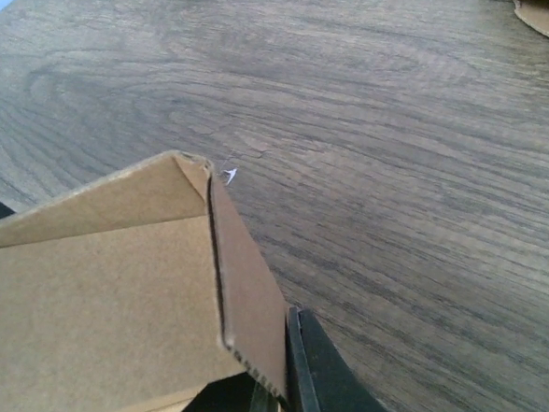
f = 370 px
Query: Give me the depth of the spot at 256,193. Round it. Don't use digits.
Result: twenty-one centimetres
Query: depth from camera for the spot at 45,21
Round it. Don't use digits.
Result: forty-three centimetres
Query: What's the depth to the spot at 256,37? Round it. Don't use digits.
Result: twenty-nine centimetres
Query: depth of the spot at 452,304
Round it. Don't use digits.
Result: fifteen centimetres
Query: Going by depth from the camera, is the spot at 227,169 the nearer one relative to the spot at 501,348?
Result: nope
